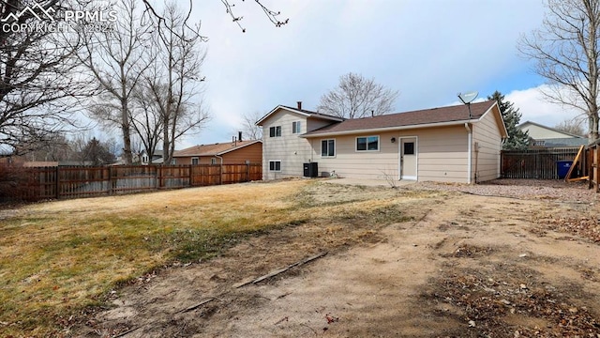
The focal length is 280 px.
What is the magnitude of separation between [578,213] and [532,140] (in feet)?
93.3

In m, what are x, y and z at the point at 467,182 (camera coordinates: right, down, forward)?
(6.46, 0.52, 10.85)

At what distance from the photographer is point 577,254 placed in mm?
3479

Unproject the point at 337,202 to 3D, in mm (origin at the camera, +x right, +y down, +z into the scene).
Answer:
(1073, 941, 7941)

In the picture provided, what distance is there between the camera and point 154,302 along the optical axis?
8.63 feet

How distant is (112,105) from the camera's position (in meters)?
19.6

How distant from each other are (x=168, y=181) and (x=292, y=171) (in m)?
7.15

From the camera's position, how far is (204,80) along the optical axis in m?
16.3

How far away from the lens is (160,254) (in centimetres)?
392

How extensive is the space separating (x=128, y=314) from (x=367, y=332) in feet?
6.67

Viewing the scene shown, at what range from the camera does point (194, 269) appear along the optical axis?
339 cm

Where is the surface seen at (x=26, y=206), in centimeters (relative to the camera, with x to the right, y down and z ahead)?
(-945, 128, 972)

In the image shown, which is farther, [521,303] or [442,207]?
[442,207]

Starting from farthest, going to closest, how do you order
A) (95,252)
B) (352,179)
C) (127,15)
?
(127,15)
(352,179)
(95,252)

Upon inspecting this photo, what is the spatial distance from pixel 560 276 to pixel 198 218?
19.9 ft

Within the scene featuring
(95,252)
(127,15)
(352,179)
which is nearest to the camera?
(95,252)

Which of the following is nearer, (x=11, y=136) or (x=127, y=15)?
(x=11, y=136)

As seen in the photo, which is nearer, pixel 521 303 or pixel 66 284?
pixel 521 303

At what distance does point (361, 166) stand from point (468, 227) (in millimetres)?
9294

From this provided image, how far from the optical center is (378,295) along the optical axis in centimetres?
259

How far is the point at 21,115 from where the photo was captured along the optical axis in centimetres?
436

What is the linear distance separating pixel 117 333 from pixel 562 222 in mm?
6666

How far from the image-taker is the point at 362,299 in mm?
2508
